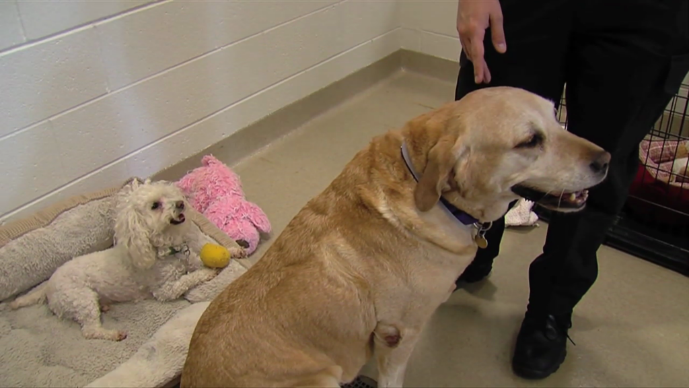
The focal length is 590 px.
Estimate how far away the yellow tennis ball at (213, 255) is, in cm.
210.5
